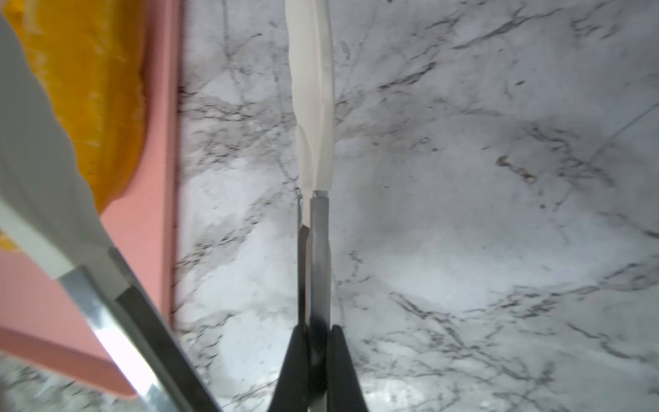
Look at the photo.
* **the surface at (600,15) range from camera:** 11.7 centimetres
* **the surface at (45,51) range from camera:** 13.9 centimetres
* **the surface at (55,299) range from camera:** 21.6 centimetres
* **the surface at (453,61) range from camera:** 13.3 centimetres
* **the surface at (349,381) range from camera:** 6.9 centimetres
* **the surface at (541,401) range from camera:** 12.9 centimetres
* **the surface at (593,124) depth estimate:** 11.9 centimetres
